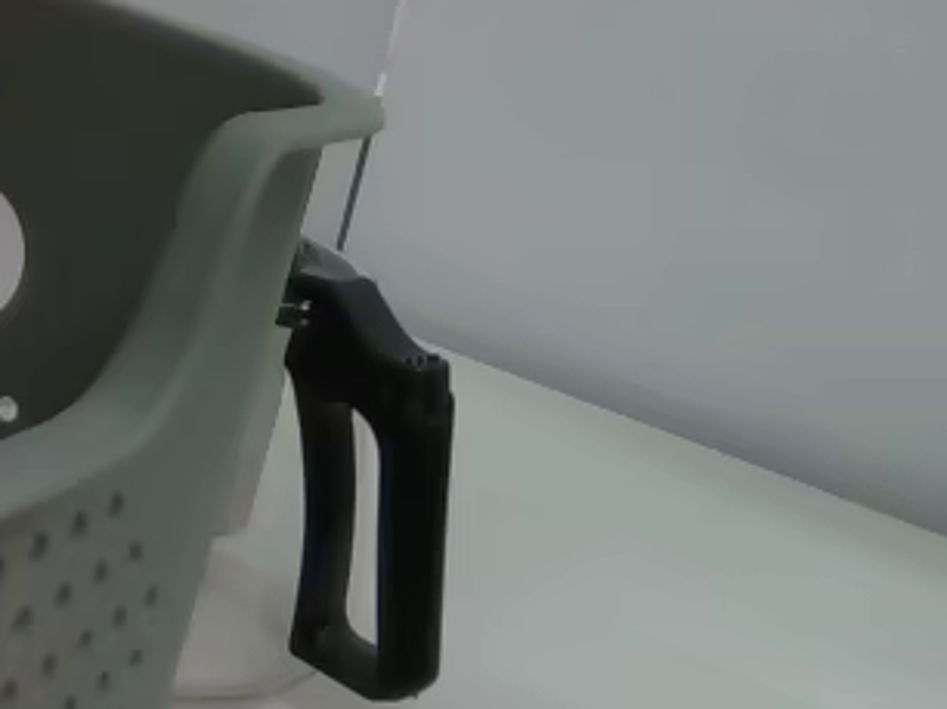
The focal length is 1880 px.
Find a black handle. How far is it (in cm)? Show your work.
Pixel: (351, 354)
Endpoints: (365, 281), (377, 699)
Size in the image = sqrt((377 - 365)^2 + (699 - 281)^2) = 418 px
Real size ≈ 11.1 cm
Depth = focal length * real size / size in the image = 1880 * 11.1 / 418 = 49.9 cm
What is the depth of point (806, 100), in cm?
86.5
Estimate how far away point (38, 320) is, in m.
0.331
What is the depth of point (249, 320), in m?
0.264
